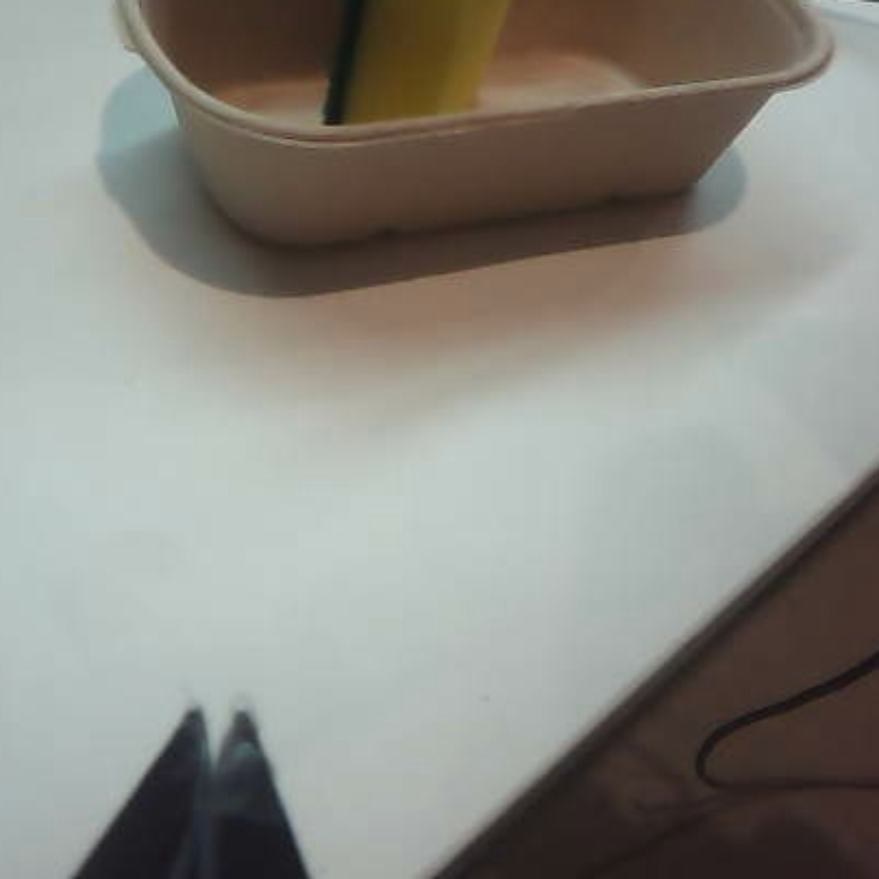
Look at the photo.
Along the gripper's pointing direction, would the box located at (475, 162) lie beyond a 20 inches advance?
Nope
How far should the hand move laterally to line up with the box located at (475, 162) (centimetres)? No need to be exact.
Right: 5 centimetres
